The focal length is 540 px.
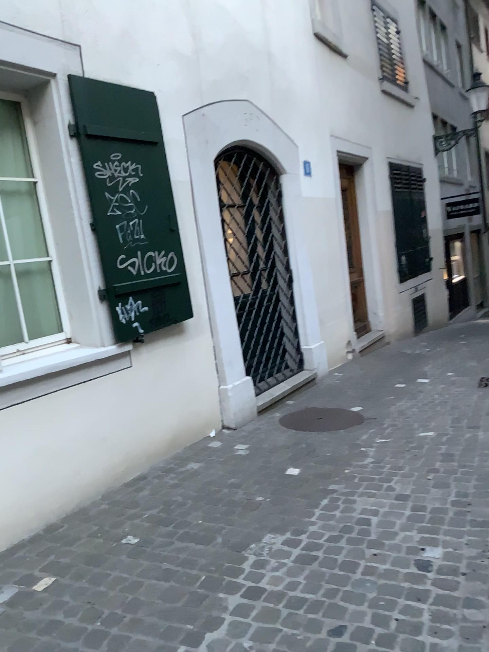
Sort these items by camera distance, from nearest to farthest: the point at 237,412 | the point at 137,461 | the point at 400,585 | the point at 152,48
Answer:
the point at 400,585 → the point at 137,461 → the point at 152,48 → the point at 237,412

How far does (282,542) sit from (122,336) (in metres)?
1.70

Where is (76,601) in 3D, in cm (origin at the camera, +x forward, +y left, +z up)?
(229, 70, -119)

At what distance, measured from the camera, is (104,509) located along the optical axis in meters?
3.14

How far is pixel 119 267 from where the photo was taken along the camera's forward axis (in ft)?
11.7

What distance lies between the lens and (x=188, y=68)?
14.2ft

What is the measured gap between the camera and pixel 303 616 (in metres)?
2.03

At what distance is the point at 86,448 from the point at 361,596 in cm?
189

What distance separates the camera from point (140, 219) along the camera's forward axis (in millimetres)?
3729

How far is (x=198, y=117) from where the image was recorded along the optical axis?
443cm

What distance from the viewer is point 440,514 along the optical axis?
8.79 ft

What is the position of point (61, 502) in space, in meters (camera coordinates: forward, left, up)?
(3.12, 1.05, -1.05)

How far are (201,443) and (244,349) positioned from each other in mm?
1001

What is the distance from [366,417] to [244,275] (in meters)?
1.63

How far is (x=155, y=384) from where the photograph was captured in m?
3.90

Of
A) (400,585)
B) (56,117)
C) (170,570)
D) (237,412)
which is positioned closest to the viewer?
(400,585)

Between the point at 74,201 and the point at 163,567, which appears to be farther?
the point at 74,201

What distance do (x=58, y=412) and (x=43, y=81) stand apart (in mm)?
1995

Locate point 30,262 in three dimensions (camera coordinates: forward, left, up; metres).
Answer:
(3.41, 1.33, 0.35)

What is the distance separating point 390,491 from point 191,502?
3.70 ft

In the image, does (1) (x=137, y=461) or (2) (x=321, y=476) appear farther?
(1) (x=137, y=461)

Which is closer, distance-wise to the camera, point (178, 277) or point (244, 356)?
point (178, 277)

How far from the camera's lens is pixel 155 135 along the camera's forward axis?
3.88m
